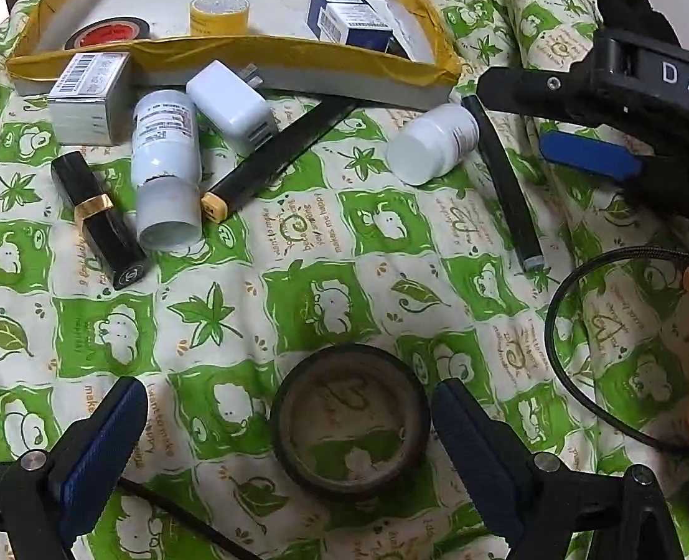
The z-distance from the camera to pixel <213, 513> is 108mm.
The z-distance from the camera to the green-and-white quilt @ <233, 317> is 148mm.
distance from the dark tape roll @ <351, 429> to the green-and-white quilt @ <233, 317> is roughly 65mm
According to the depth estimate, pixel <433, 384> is 155mm from the camera.
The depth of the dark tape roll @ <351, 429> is 141mm.
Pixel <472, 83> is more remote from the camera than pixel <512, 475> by 208mm.
